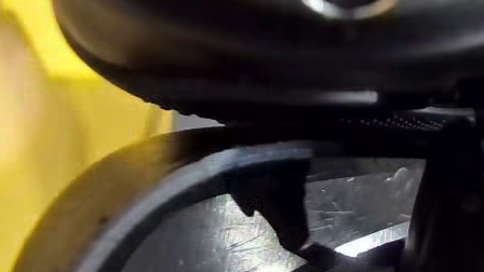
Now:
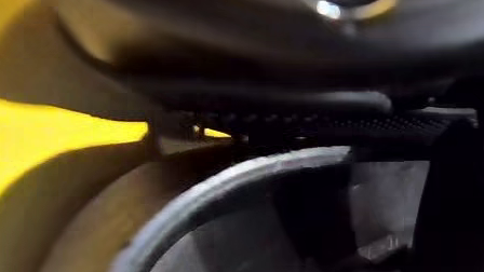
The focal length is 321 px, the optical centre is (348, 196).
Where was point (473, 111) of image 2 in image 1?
on the gripper
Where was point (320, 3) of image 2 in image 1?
moved
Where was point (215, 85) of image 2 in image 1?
on the gripper
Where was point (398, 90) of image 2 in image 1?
on the gripper
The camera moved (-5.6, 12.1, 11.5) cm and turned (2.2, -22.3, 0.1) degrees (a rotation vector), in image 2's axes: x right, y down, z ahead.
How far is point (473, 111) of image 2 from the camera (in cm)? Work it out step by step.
Match in image 1: it moves with the camera, so can't triangulate
Depth by eye ≈ 6.1 cm
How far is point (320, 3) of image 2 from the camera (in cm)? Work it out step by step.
Match in image 1: it moved, so can't triangulate
Depth by eye ≈ 4.4 cm
